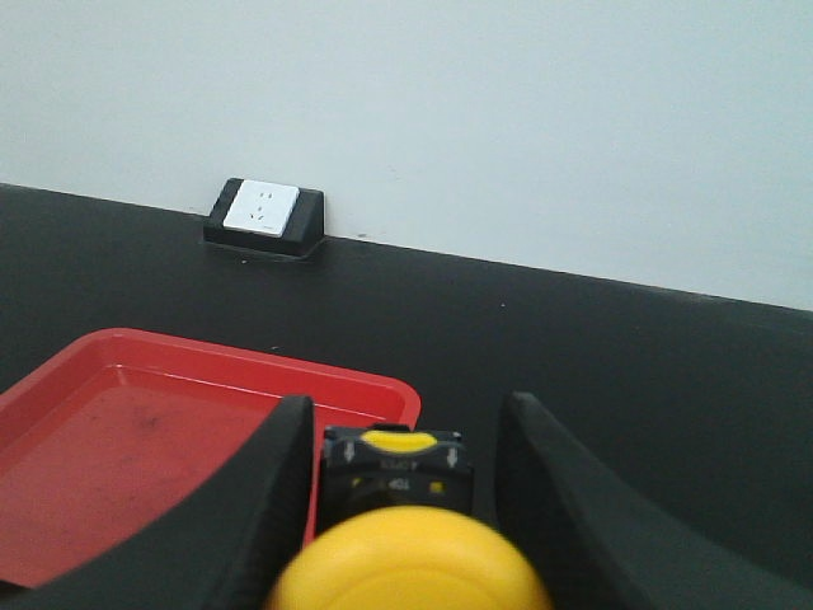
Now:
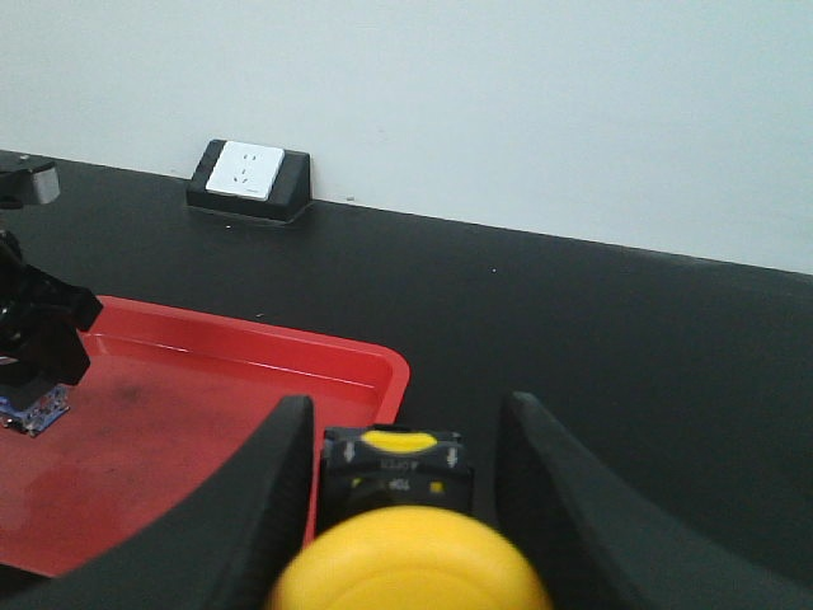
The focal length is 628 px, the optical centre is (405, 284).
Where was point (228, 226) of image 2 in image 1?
[243, 262]
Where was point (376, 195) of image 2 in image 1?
[387, 231]
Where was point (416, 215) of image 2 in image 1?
[425, 251]
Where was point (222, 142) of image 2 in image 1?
[240, 181]
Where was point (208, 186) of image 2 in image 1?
[225, 222]
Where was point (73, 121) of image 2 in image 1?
[95, 160]
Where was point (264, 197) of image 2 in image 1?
[279, 234]
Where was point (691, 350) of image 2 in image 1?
[697, 385]
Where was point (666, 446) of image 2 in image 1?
[673, 480]
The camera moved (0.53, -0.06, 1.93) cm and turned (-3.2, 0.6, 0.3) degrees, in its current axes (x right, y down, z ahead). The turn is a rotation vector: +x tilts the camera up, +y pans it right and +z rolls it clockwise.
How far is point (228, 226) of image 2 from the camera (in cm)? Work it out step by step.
In image 1: (243, 262)
Lens distortion: small
Without the rotation = (243, 262) rotated by (3.2, -0.6, -0.3) degrees = (235, 228)
Shift in x = 235 - 228 = 7 px, too small to triangulate
Depth ~ 81.5 cm
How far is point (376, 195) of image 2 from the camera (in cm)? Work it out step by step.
In image 1: (387, 231)
Lens distortion: small
Without the rotation = (387, 231) rotated by (3.2, -0.6, -0.3) degrees = (380, 196)
Shift in x = 380 - 376 = 4 px, too small to triangulate
Depth ~ 89.5 cm
